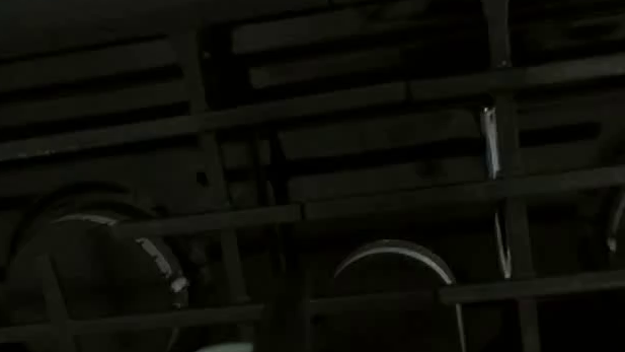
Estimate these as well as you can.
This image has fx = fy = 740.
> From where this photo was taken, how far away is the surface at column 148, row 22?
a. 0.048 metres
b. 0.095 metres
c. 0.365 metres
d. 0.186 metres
c
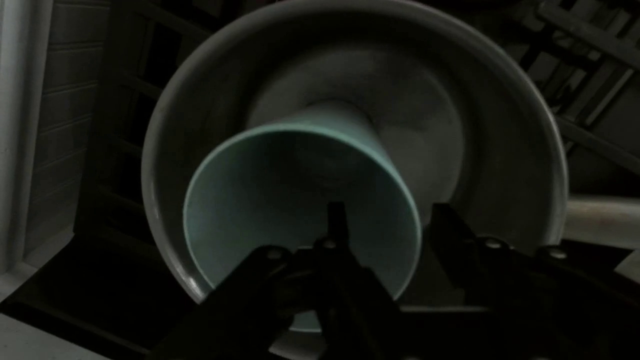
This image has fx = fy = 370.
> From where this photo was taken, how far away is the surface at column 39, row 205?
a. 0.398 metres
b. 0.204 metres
a
